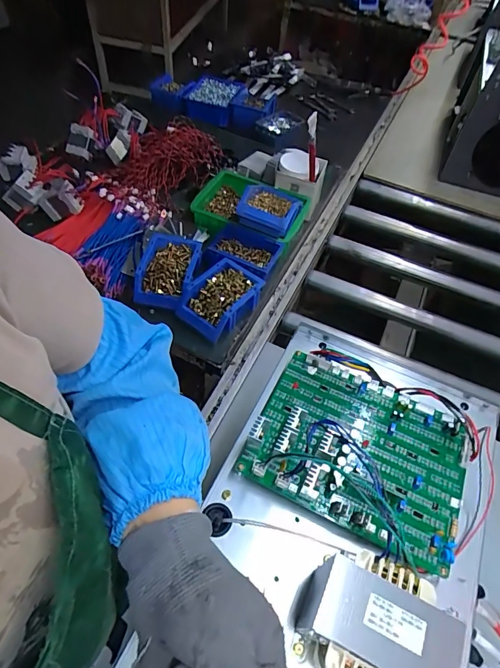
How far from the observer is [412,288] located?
3.446 feet

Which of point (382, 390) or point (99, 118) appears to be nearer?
point (382, 390)

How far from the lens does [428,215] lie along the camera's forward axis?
3.754 ft

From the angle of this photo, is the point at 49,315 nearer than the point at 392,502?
Yes

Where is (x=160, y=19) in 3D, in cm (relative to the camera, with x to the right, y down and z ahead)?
(-45.4, -158.7, 205.4)

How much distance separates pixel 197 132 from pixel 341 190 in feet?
1.33

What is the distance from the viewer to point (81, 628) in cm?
26.4

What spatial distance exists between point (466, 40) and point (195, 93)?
1.17m

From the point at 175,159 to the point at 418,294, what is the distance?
69.3 centimetres

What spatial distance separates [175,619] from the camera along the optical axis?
216mm

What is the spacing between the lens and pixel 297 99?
1374 mm

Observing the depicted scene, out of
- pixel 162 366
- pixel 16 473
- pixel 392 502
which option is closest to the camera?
pixel 16 473

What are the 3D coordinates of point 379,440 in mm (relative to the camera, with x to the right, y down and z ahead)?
(137, 112, 430)

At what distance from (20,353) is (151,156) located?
81.7 centimetres

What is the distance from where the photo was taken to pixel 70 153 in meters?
1.03

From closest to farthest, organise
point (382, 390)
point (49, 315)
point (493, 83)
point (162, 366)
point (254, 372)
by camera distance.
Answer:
point (49, 315) < point (162, 366) < point (382, 390) < point (254, 372) < point (493, 83)

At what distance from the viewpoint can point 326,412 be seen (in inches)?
17.70

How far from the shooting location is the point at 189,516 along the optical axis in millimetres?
261

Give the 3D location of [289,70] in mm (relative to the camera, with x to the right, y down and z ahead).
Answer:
(132, -875, 1350)

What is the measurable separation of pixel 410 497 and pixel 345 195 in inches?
36.25

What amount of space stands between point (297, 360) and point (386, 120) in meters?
1.17

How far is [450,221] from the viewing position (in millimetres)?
1130
